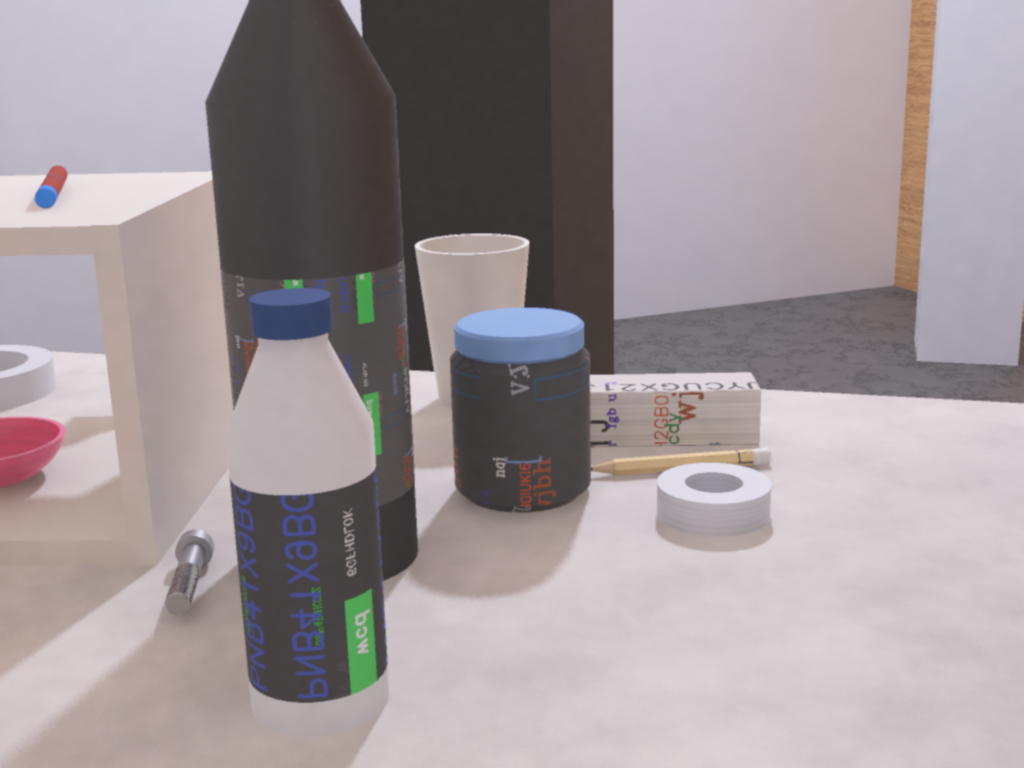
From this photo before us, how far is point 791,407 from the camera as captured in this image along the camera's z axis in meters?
0.877

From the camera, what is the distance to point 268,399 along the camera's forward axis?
1.517 ft

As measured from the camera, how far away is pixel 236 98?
556mm

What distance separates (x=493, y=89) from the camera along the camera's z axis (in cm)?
212.9

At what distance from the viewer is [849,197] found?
4.395 meters

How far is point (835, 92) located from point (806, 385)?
134.9 centimetres

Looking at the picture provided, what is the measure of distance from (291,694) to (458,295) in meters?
0.415

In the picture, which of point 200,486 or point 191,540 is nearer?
point 191,540

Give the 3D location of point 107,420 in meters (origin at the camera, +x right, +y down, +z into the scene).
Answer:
(-0.270, 0.024, 0.843)

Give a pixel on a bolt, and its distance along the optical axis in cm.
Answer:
(188,569), 61.0 cm

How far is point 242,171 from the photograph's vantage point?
0.563 m

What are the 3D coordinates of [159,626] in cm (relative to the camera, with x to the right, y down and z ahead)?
(-16.3, 11.2, 58.5)

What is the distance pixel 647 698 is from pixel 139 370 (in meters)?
0.298

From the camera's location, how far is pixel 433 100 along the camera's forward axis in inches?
85.15

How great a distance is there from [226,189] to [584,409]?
239 mm

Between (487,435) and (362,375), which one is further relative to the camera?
(487,435)

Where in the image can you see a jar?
(521, 409)

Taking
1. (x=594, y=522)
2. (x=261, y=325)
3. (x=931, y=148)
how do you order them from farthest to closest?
(x=931, y=148) > (x=594, y=522) > (x=261, y=325)

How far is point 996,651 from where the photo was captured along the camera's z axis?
54.3 cm
